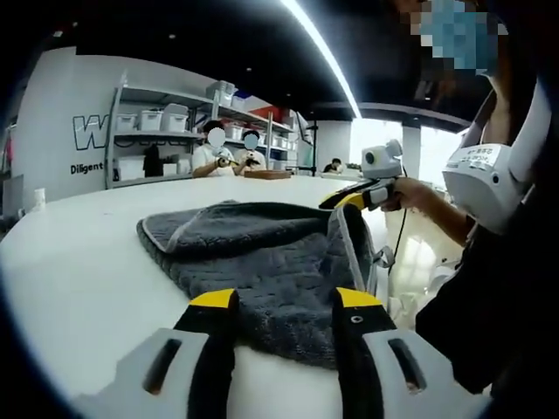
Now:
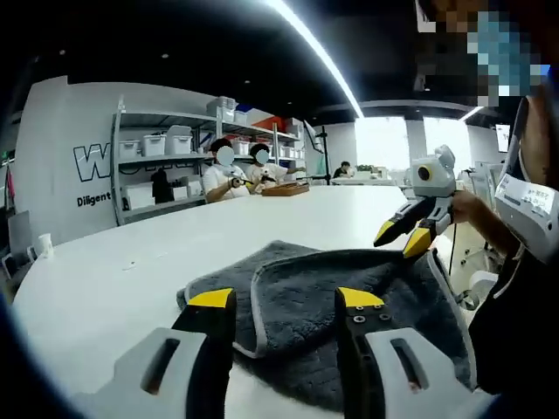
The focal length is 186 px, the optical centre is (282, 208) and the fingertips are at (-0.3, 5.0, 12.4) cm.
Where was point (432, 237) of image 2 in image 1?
[366, 204]
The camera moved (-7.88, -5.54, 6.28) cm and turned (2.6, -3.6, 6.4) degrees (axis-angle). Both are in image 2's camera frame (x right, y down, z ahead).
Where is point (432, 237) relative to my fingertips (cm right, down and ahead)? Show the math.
Same point in image 1: (366, 204)
Lens distortion: too large to triangulate
Depth: about 19.1 cm
Right of the camera: about 20.7 cm
Down from the camera: about 4.0 cm
Offset = (right, down, depth) - fingertips = (20.7, 4.0, 19.1) - (-0.3, 5.0, 12.4) = (21.0, -1.0, 6.7) cm
Would closing now pinch that exact spot? no
